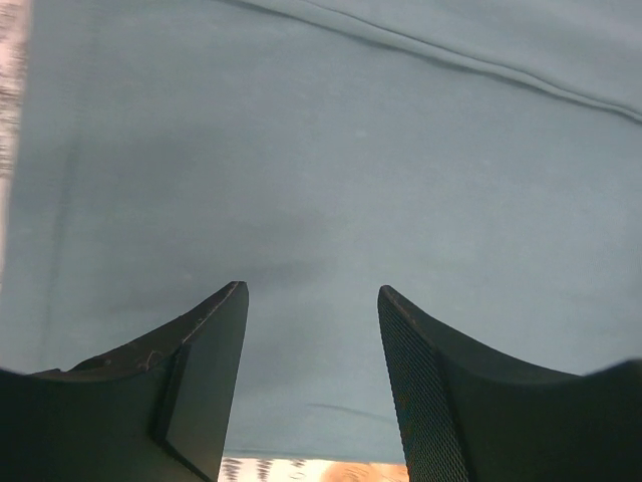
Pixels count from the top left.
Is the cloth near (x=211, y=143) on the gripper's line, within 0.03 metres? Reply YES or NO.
NO
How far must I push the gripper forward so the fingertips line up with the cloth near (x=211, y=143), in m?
0.067
